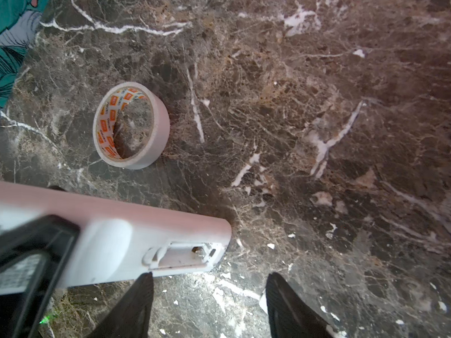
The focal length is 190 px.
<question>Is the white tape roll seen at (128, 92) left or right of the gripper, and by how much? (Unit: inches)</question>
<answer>left 3.6</answer>
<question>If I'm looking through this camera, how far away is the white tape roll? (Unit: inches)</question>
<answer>8.8</answer>
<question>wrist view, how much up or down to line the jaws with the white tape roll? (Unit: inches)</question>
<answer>up 2.7</answer>
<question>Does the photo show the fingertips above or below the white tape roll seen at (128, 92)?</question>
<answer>below</answer>
